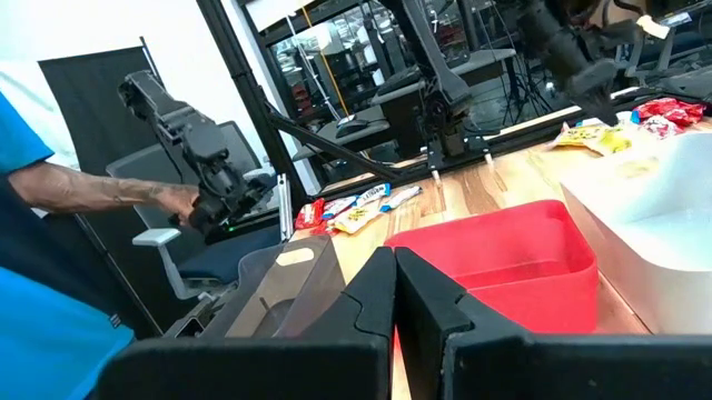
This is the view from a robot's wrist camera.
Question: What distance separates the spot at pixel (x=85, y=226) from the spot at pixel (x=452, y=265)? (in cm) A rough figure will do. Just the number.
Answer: 220

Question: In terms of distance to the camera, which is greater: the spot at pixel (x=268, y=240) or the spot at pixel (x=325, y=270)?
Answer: spot at pixel (x=268, y=240)

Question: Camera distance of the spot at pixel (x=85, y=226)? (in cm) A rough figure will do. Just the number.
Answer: 192

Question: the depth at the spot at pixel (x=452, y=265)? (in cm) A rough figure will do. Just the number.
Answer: 41

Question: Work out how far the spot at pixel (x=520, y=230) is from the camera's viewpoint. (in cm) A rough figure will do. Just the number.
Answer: 37

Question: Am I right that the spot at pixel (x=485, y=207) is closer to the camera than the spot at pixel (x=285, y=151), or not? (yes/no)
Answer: Yes

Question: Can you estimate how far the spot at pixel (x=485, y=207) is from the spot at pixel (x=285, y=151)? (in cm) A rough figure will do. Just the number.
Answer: 44

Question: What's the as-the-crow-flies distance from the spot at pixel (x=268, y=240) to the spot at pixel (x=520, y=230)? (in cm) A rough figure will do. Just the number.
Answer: 65

